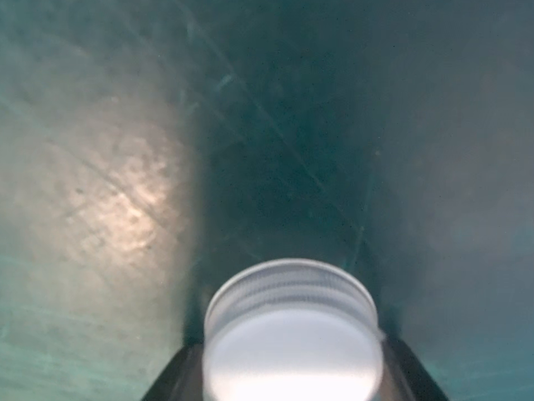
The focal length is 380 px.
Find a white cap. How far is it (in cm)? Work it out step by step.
Location: (292, 332)
Opposite edges: (205, 346), (380, 346)
Size in the image = 380 − 205 = 175 px
True size ≈ 3.6 cm
Depth = focal length × true size / size in the image = 380 × 3.6 / 175 = 7.8 cm
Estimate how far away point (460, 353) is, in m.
0.093
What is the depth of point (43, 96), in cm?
6.2
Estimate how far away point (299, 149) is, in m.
0.067
